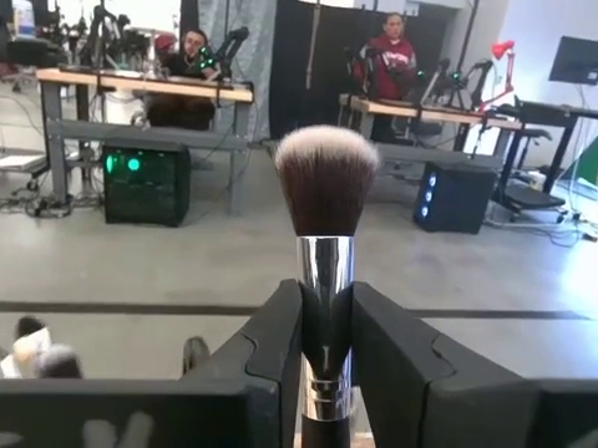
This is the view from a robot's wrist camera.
range to the makeup brush @ x=325, y=159 from gripper tips: 36 millimeters
